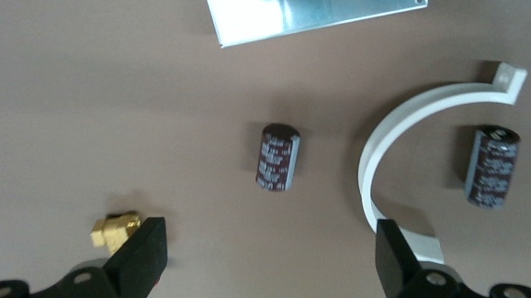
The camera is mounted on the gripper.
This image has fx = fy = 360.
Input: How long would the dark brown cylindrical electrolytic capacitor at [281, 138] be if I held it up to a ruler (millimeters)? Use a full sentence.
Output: Measured along its longest side, the dark brown cylindrical electrolytic capacitor at [281, 138] is about 52 mm.
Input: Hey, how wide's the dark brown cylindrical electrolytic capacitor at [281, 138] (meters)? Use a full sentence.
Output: The breadth of the dark brown cylindrical electrolytic capacitor at [281, 138] is about 0.027 m.
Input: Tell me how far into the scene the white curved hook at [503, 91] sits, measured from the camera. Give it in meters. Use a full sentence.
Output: The white curved hook at [503, 91] sits 0.249 m from the camera.
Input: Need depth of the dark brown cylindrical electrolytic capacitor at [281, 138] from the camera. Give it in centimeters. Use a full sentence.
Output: Measured from the camera, the dark brown cylindrical electrolytic capacitor at [281, 138] is 26.8 cm away.
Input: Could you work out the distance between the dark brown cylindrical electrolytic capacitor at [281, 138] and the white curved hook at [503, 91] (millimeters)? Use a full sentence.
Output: A straight line from the dark brown cylindrical electrolytic capacitor at [281, 138] to the white curved hook at [503, 91] would be 162 mm long.
